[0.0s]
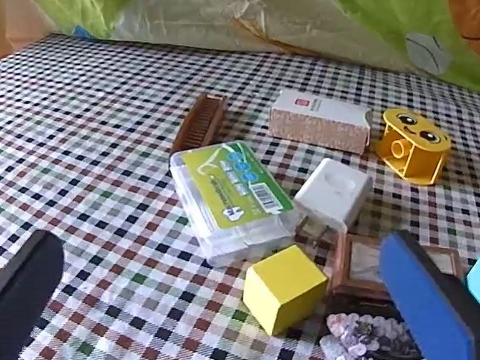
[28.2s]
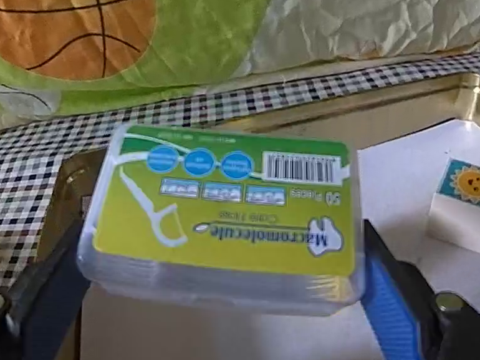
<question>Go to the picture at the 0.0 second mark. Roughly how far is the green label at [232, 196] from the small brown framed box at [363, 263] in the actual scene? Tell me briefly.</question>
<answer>Close to 80 millimetres.</answer>
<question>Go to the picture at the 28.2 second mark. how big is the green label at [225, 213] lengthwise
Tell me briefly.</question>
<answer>Approximately 69 millimetres.</answer>
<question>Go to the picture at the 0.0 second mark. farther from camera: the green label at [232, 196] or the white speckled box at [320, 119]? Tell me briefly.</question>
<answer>The white speckled box is farther.</answer>
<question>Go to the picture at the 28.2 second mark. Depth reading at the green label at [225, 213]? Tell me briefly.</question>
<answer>I'd say 100 millimetres.</answer>
